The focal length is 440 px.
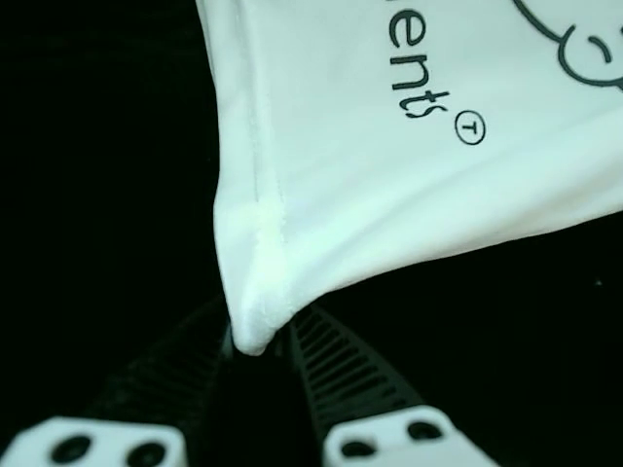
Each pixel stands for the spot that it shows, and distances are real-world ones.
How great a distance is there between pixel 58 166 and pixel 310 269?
11.1 centimetres

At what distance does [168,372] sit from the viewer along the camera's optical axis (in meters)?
0.093

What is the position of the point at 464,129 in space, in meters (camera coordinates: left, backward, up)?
(-0.056, -0.152, 0.033)

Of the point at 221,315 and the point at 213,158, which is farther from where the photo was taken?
the point at 213,158

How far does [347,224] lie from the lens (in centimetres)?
14.0

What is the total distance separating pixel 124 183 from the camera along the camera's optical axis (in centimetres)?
17.3

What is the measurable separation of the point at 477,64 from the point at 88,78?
142 mm

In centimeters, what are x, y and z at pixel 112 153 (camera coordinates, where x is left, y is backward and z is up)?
(7.3, -17.1, 2.9)

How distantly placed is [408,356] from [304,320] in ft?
0.250

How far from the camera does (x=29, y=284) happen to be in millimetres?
184

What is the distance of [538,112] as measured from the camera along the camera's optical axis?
0.154 meters

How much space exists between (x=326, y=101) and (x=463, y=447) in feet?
0.364

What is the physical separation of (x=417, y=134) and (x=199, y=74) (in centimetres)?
8.3

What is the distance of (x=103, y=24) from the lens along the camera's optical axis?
16.2cm

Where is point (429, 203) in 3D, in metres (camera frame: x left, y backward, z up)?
(-0.042, -0.144, 0.008)

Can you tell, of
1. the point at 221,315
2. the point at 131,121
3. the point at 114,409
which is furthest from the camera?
the point at 131,121

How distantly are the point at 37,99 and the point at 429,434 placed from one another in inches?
6.88

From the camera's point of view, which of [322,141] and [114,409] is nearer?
[114,409]

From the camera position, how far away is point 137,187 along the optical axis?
0.569ft

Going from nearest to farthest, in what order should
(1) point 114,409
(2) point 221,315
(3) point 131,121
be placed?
(1) point 114,409 < (2) point 221,315 < (3) point 131,121

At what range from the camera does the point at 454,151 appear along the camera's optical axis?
0.490ft

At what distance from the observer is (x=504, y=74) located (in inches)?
6.16

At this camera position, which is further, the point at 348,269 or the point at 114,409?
the point at 348,269
